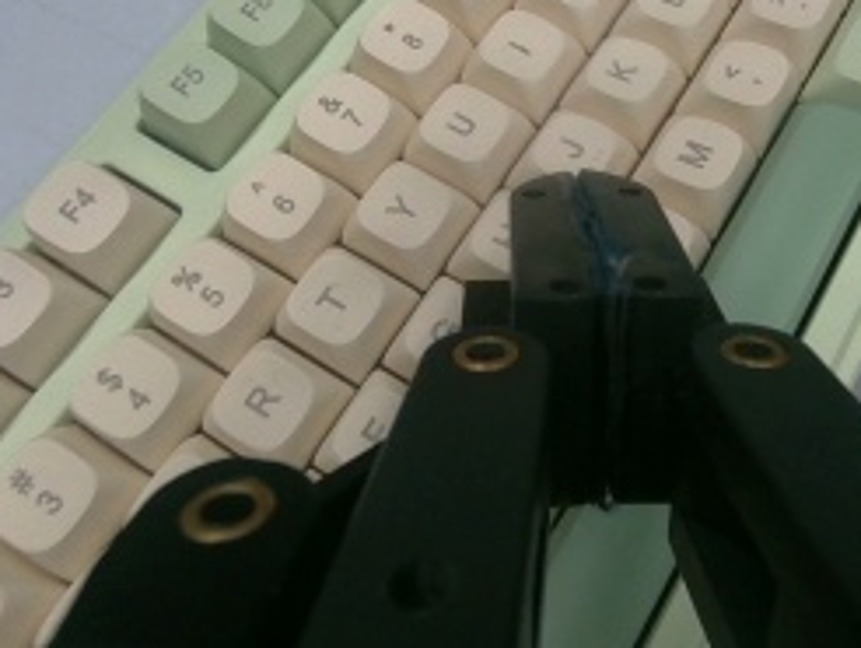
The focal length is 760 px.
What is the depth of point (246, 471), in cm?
6.6
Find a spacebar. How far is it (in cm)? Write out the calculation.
Location: (810, 183)
Edge pixels: (749, 191), (843, 240)
Apparent size = √((843 - 749)² + (240 - 191)²) = 106 px
Actual size ≈ 1.7 cm
Depth = focal length · actual size / apparent size = 760 · 1.7 / 106 = 12.2 cm
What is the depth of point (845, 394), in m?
0.073
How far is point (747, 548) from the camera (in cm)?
7.6
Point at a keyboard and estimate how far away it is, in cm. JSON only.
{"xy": [729, 33], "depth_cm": 14.0}
